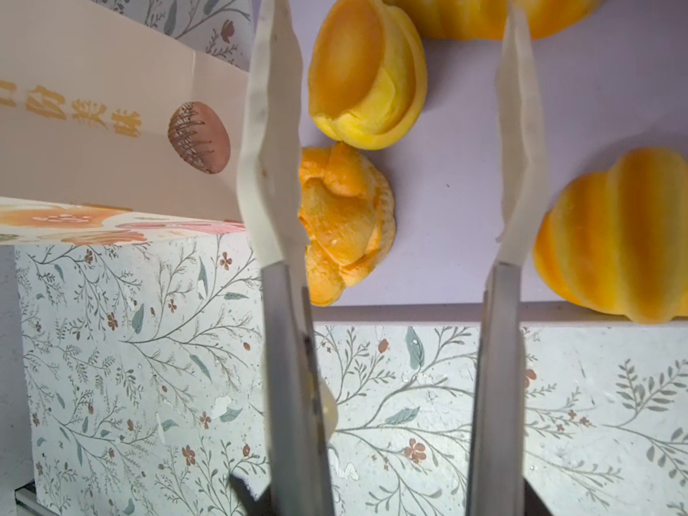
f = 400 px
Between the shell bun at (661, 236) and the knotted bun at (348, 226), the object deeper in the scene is the knotted bun.
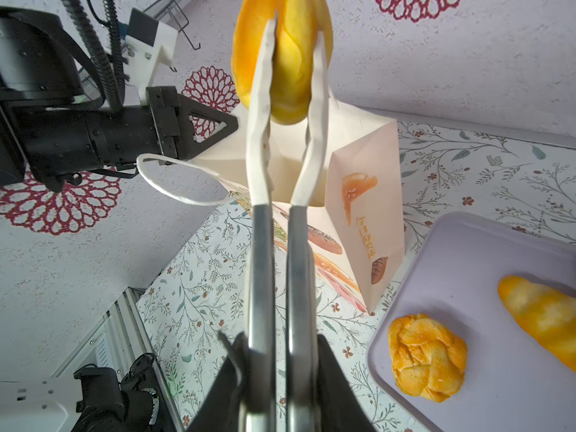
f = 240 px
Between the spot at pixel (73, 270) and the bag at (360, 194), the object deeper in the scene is the spot at pixel (73, 270).
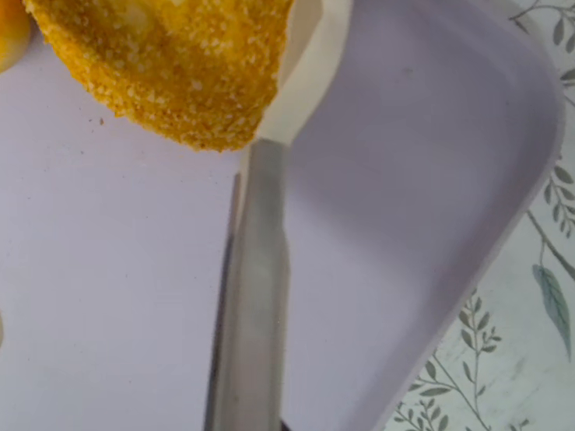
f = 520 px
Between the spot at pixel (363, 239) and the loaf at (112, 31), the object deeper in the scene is the spot at pixel (363, 239).
